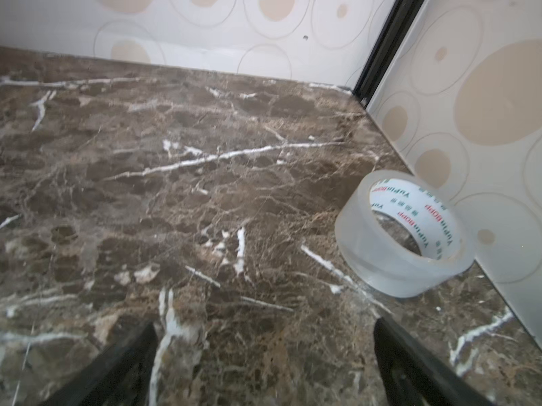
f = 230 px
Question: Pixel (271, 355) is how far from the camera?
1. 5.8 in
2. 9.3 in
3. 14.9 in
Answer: 1.

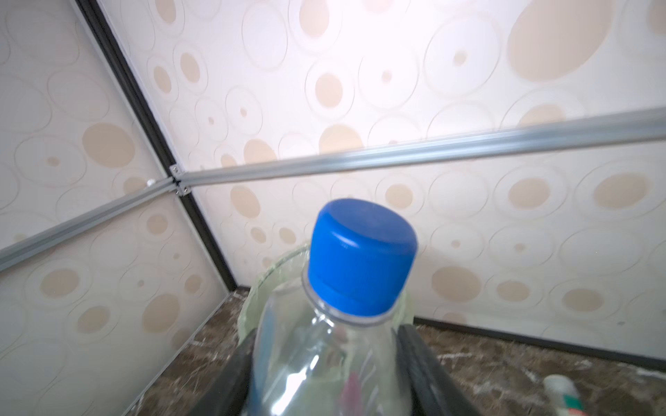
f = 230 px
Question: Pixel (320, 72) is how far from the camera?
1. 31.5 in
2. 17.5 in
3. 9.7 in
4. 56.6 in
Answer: 2.

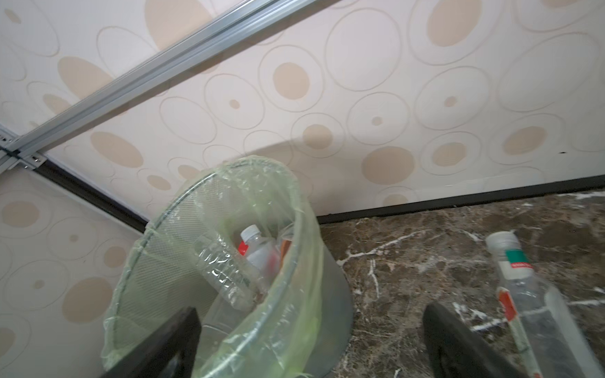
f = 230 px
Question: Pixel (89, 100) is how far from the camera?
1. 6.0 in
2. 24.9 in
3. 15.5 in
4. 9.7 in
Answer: 3.

